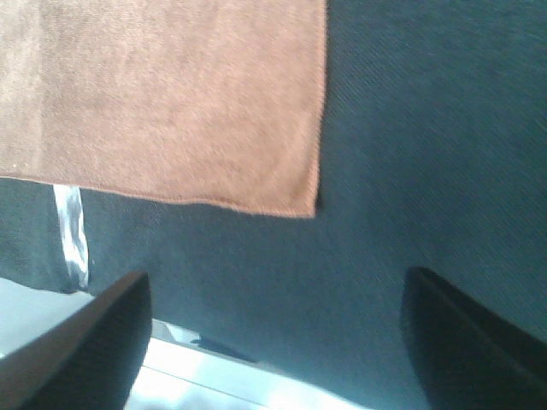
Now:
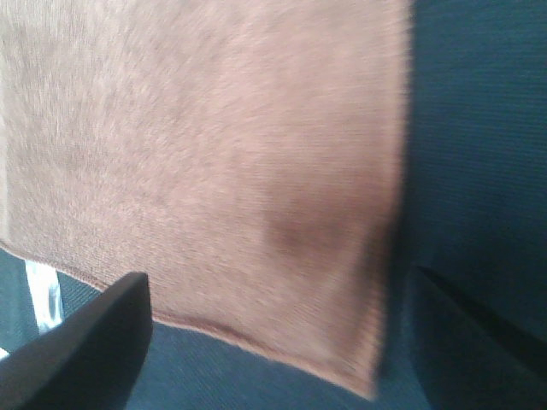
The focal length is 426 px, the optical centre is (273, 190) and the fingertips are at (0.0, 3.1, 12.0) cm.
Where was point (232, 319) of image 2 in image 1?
[225, 192]
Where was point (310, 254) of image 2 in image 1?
[275, 139]
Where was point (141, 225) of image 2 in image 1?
[156, 141]
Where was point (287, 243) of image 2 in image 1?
[260, 135]
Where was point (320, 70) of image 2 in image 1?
[279, 19]
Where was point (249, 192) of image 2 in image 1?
[234, 105]
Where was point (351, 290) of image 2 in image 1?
[301, 157]
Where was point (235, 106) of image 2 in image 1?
[225, 48]
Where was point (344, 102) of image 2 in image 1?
[294, 37]
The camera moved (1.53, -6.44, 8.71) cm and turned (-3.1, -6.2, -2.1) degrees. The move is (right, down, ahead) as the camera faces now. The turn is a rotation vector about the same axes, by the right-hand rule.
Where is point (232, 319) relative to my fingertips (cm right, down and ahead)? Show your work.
Match in image 1: (225, 192)
Lens distortion: small
Corrected for the turn = (225, 192) rotated by (3.1, 6.2, 2.1) degrees = (272, 168)
Parallax in y = 168 - 319 = -151 px
Pixels from centre = 168 - 190 = -22 px
Depth = (focal length * move down - pixels from centre * move ahead) / parallax = (426 * (-6.44) - (-22) * 8.71) / (-151) = (-2743.44 - (-191.62)) / (-151) = -2551.82 / (-151) = 16.9 cm
Right of the camera = (x - centre x) * depth / focal length = (232 - 273) * 16.9 / 426 = -1.6 cm
Down from the camera = (y - centre y) * depth / focal length = (319 - 190) * 16.9 / 426 = 5.1 cm
From the fingertips = (right, down, depth) - fingertips = (-1.6, 5.1, 16.9) - (0.0, 3.1, 12.0) = (-1.6, 2.0, 4.9) cm
Between the fingers? no
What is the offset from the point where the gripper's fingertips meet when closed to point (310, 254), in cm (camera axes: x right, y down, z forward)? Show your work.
Match in image 1: (275, 139)
Lens distortion: small
Corrected for the turn = (275, 139) rotated by (3.1, 6.2, 2.1) degrees = (324, 116)
Parallax in y = 116 - 254 = -138 px
Pixels from centre = 116 - 190 = -74 px
Depth = (focal length * move down - pixels from centre * move ahead) / parallax = (426 * (-6.44) - (-74) * 8.71) / (-138) = (-2743.44 - (-644.54)) / (-138) = -2098.9 / (-138) = 15.2 cm
Right of the camera = (x - centre x) * depth / focal length = (310 - 273) * 15.2 / 426 = 1.3 cm
Down from the camera = (y - centre y) * depth / focal length = (254 - 190) * 15.2 / 426 = 2.3 cm
From the fingertips = (right, down, depth) - fingertips = (1.3, 2.3, 15.2) - (0.0, 3.1, 12.0) = (1.3, -0.8, 3.2) cm
Between the fingers? no
